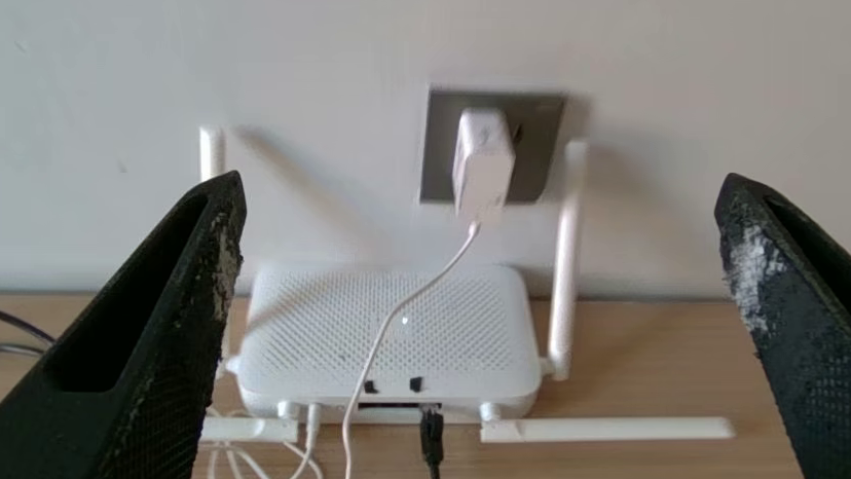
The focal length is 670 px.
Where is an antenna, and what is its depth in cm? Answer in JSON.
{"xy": [578, 150], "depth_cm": 43.4}
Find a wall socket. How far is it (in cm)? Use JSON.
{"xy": [532, 109], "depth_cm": 41.8}
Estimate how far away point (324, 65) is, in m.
0.408
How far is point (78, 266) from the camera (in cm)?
49.4
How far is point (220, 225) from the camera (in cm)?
10.7
